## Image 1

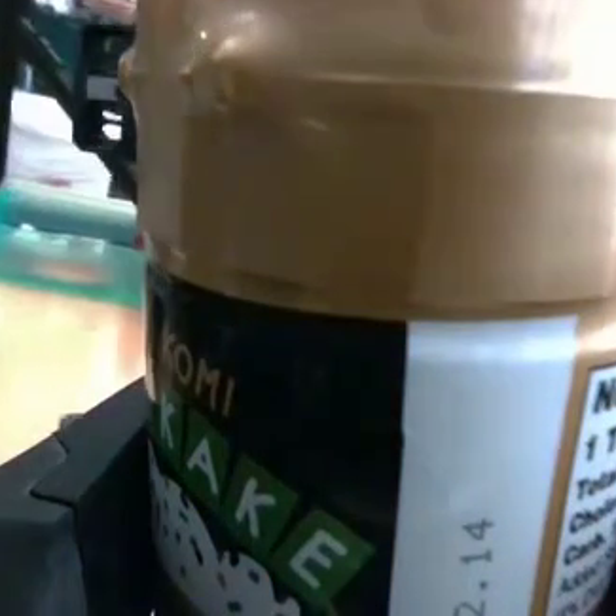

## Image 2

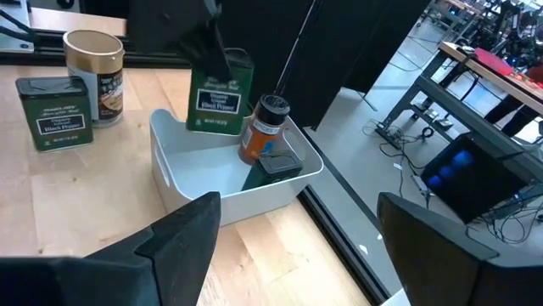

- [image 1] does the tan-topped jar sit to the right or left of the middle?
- Right
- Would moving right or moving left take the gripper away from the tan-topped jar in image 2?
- Right
